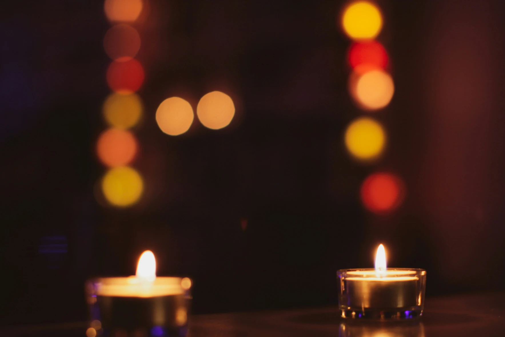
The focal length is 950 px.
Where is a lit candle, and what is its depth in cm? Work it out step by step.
Location: (139, 304)
Opposite edges: (89, 310), (190, 299)
Size in the image = √((190 - 89)² + (310 - 299)²) = 102 px
Physical size ≈ 5.0 cm
Depth = focal length · physical size / size in the image = 950 · 5.0 / 102 = 46.6 cm
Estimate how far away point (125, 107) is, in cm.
55.4
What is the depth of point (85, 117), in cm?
54.0
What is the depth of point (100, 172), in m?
0.54
